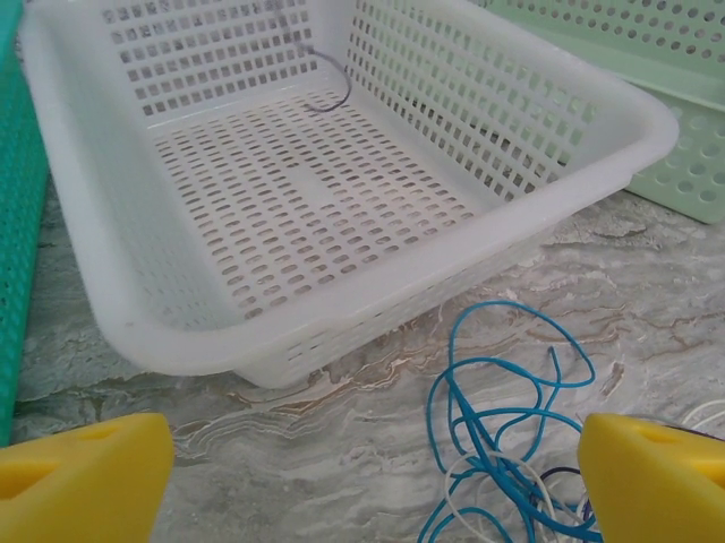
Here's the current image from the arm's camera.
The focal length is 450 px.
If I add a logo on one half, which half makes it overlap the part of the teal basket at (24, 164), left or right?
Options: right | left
left
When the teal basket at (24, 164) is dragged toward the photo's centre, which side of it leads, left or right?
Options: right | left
right
